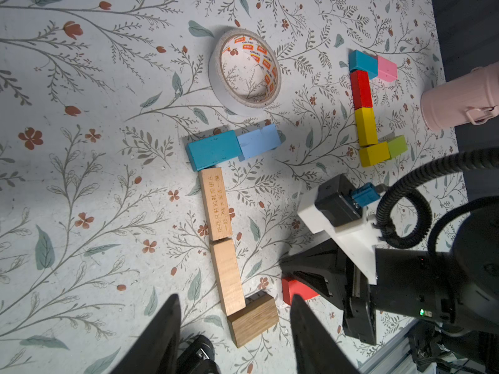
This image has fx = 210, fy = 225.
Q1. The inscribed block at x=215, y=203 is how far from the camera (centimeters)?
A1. Approximately 23cm

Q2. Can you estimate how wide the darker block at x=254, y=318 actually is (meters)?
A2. Approximately 0.04m

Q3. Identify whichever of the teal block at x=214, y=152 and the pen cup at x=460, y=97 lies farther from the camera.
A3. The pen cup

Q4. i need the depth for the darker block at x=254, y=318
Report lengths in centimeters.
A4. Approximately 24cm

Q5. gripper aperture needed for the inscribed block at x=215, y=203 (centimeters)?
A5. Approximately 3cm

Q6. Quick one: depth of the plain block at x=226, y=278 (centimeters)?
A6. Approximately 23cm

